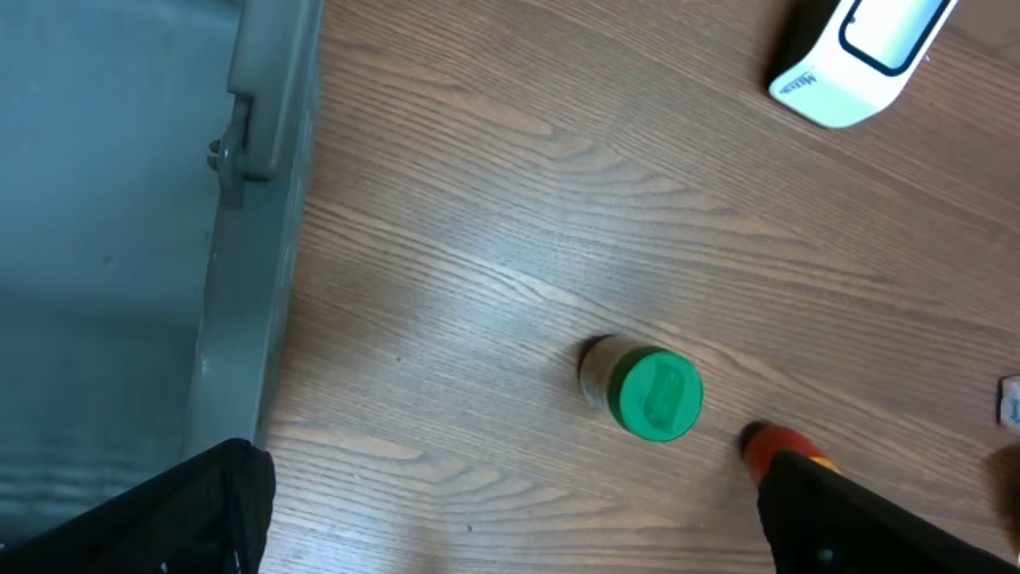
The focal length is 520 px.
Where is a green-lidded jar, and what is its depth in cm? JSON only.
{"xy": [639, 380], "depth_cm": 36.0}
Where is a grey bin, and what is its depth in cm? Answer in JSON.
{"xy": [150, 238], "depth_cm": 35.9}
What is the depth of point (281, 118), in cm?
12.1
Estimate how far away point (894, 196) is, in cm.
50.2
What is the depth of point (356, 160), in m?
0.394
